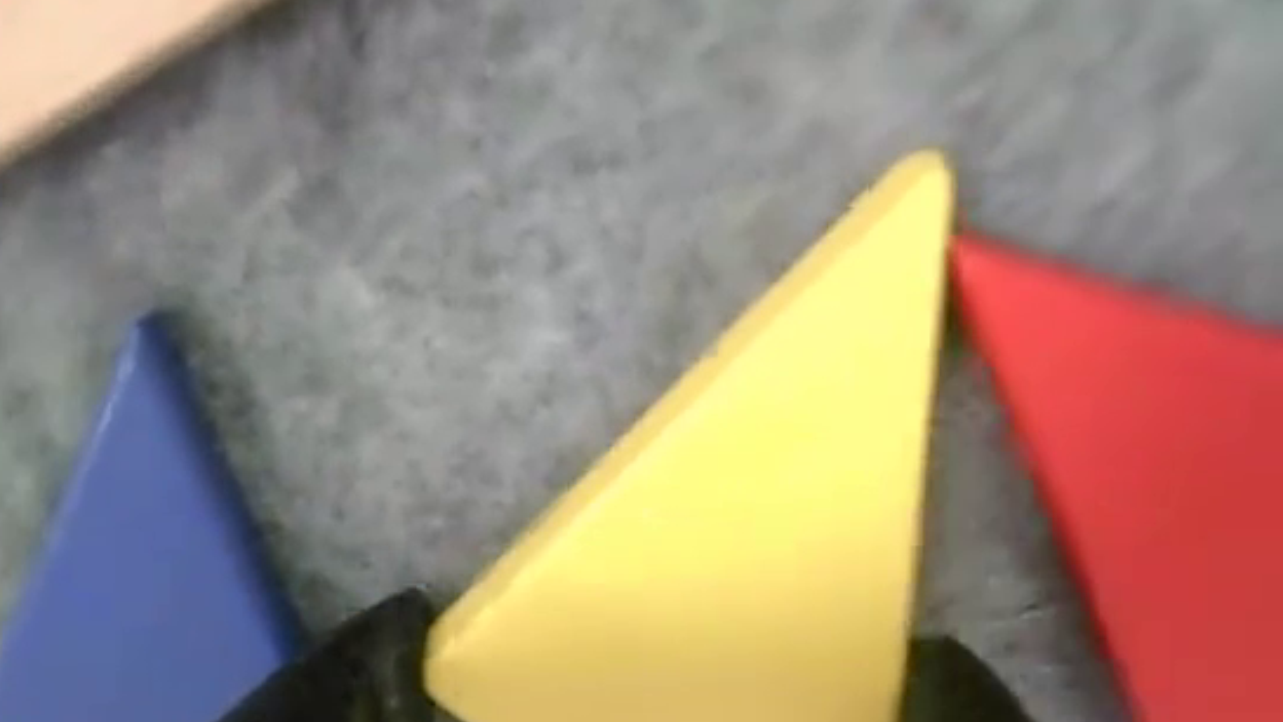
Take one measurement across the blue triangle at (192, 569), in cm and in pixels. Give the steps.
Actual span: about 2.9 cm
Edge pixels: (54, 512), (297, 614)
Span in pixels = sqrt((297 - 54)^2 + (614 - 512)^2) = 264 px
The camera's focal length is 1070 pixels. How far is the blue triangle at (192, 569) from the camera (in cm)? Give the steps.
Distance from the camera = focal length * actual span / span in pixels = 1070 * 2.9 / 264 = 11.8 cm
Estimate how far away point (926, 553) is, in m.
0.119
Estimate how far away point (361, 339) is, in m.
0.110
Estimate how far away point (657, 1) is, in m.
0.095
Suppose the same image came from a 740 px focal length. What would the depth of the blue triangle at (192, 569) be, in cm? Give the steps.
Distance from the camera = focal length * actual span / span in pixels = 740 * 2.9 / 264 = 8.1 cm
